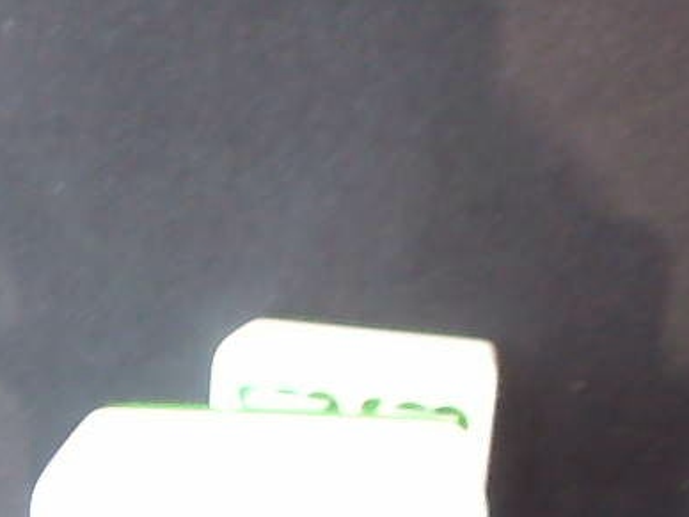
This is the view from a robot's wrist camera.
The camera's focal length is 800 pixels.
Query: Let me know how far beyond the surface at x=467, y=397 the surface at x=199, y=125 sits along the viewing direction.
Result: 2.5 cm
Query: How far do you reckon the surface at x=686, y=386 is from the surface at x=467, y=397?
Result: 4.3 cm
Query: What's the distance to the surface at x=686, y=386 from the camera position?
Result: 14.0 cm
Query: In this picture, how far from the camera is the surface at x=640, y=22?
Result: 13.5 cm
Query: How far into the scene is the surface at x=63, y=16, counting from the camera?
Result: 15.1 cm
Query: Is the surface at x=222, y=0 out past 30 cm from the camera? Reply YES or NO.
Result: NO
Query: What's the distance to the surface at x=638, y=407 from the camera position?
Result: 14.1 cm
